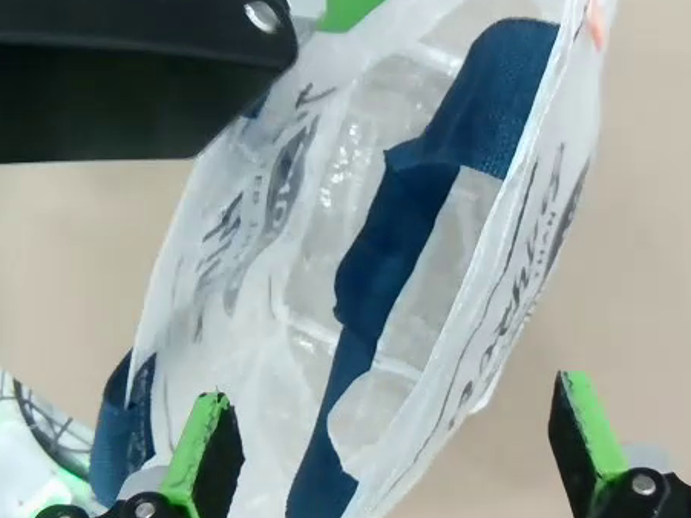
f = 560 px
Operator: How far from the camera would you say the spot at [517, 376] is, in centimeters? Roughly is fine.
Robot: I'd estimate 40 cm.
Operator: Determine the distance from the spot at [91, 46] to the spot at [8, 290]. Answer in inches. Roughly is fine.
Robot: roughly 22 in
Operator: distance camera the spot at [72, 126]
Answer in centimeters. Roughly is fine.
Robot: Estimated at 7 cm.
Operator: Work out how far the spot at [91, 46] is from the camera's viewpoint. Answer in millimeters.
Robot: Around 61 mm.
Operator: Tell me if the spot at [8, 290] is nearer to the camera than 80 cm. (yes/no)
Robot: yes
